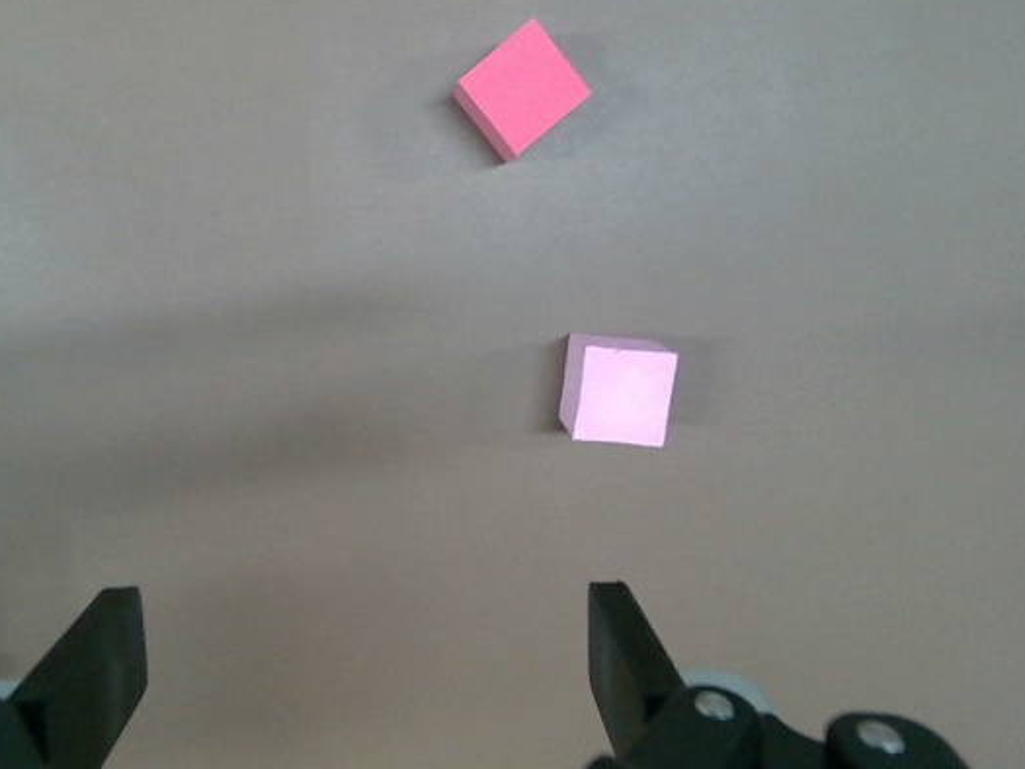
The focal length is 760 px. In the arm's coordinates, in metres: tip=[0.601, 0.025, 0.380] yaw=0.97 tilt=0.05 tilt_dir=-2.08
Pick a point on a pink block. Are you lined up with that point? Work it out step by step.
Pink block: at (524, 86)
Going straight down, the gripper lands at: (424, 337)
Offset right in the image ≈ 0.065 m
Offset up in the image ≈ 0.165 m
Image right, in the arm's axes = (cos(yaw), sin(yaw)) = (cos(0.97), sin(0.97)) = (0.565, 0.825)
Image up, in the arm's axes = (-sin(yaw), cos(yaw)) = (-0.825, 0.565)
Move = offset right * image right + offset up * image up = 0.065 * (0.565, 0.825) + 0.165 * (-0.825, 0.565) = (-0.099, 0.147) m
Target = tip + move = (0.601, 0.025) + (-0.099, 0.147) = (0.502, 0.172) m
Length of the move = sqrt((-0.099)^2 + 0.147^2) = 0.177 m
Lined up (within 0.02 m)? 0.177 >= 0.02, so no
